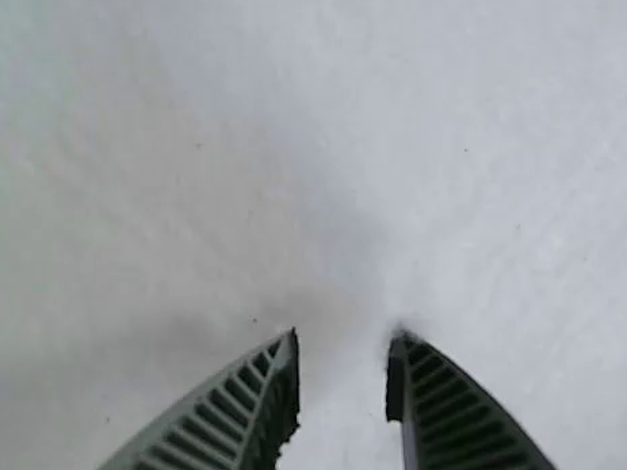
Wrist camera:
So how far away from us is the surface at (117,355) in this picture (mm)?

139 millimeters

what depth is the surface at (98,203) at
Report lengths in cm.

14.2 centimeters

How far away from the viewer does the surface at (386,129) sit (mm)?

143 millimeters

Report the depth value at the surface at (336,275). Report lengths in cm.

14.1 centimeters

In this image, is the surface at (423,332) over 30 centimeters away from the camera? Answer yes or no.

No

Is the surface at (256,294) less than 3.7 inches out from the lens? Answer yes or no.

No

